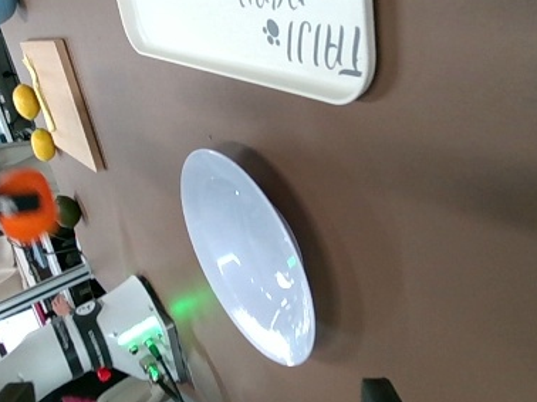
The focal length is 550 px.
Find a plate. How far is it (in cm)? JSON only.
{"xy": [243, 245], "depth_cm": 56.5}
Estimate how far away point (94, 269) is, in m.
1.58
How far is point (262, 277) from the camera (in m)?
0.56
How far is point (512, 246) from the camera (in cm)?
28.9
